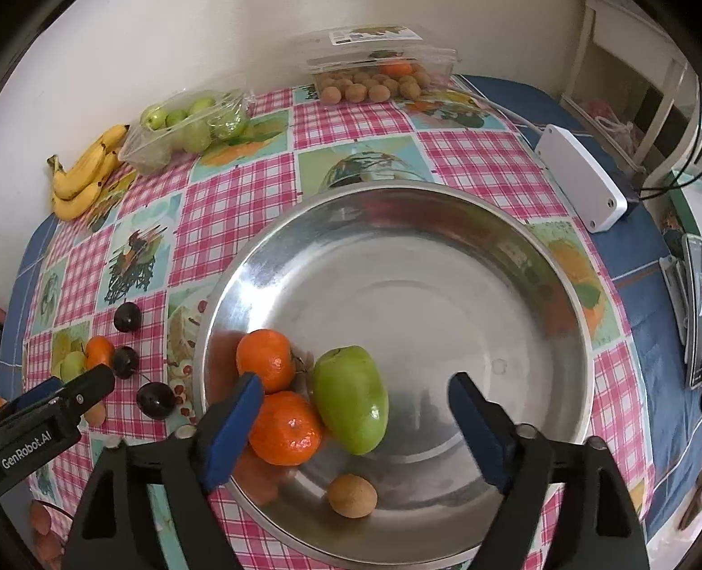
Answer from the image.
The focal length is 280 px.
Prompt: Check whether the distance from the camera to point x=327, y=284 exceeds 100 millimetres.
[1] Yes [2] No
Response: 1

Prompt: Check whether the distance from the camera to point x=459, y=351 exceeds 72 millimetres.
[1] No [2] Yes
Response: 2

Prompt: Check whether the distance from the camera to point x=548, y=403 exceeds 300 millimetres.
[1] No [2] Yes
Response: 1

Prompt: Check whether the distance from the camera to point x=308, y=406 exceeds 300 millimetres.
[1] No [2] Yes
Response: 1

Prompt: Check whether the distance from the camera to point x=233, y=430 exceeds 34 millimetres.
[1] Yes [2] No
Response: 1

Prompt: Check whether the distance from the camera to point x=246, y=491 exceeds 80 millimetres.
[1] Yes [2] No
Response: 1

